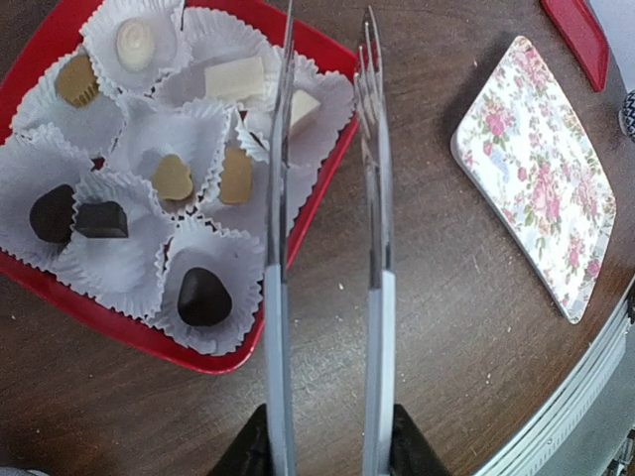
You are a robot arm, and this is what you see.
sensor-to-spot at column 355, row 385 distance (centimetres) ... 23.7
far object the spot at column 182, row 389 vs the spot at column 66, row 218 ... spot at column 182, row 389
the spot at column 82, row 38 depth value (centimetres) ... 14.2
viewer distance to the spot at column 329, row 332 (centimetres) ... 22.8
the spot at column 82, row 38 distance from the spot at column 66, row 218 (centimetres) ... 11.5
measured depth of the spot at column 416, row 231 (centimetres) ... 25.0
camera depth of the spot at column 328, row 215 (centimetres) ... 22.4
